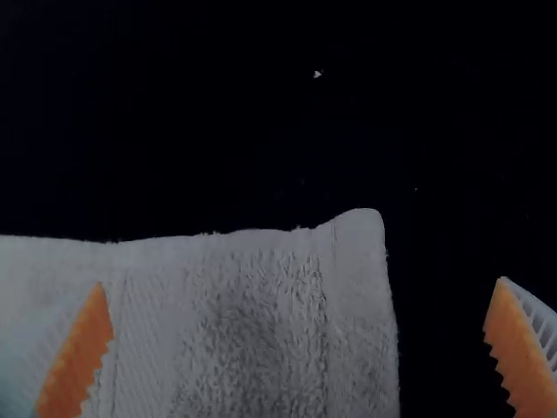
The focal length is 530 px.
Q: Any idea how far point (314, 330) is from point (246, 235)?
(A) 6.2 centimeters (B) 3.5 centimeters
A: (B) 3.5 centimeters
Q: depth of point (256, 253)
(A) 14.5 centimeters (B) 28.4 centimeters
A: (A) 14.5 centimeters
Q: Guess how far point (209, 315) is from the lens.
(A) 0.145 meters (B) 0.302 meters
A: (A) 0.145 meters
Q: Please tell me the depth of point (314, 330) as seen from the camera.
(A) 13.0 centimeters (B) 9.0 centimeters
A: (A) 13.0 centimeters
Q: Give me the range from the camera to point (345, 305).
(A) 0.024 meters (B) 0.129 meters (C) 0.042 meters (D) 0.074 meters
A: (B) 0.129 meters
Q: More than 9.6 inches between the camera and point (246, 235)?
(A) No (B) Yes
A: (A) No
